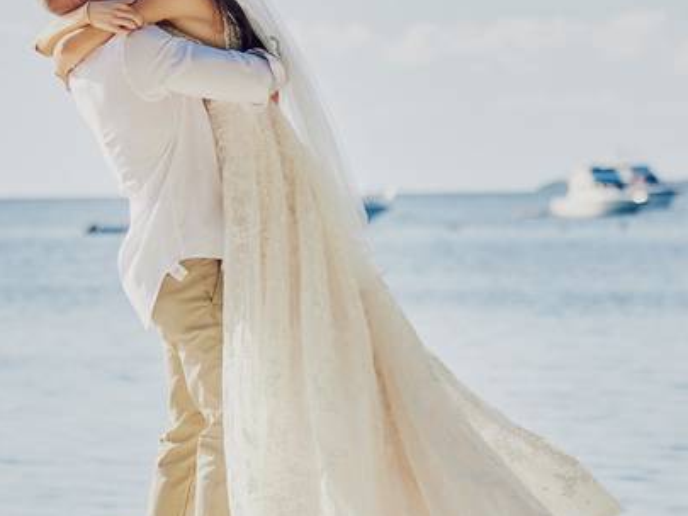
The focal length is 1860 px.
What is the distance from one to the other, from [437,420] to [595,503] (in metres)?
0.64

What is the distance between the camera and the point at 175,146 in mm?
5944

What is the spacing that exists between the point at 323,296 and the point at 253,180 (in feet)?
1.42

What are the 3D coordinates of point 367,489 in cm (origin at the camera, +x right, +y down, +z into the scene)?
(7, 72, 581)

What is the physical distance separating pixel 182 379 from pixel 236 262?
1.59 ft

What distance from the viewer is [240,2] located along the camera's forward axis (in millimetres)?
5978

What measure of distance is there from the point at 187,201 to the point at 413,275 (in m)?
57.7

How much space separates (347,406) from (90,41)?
4.65 feet

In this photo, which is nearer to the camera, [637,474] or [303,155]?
[303,155]

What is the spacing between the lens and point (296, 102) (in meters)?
6.03

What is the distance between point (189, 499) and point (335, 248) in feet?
3.31

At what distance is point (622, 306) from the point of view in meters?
42.4

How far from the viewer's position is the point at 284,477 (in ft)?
19.0

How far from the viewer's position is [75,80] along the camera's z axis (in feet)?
19.7

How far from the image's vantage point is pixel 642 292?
1899 inches

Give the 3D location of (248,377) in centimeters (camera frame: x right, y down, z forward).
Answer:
(-30, 38, 585)

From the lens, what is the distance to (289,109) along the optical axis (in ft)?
19.8

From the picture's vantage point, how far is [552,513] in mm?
6093

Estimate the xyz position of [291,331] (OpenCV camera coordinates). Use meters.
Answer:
(-0.17, 0.23, 5.87)

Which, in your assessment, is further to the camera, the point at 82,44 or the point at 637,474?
the point at 637,474
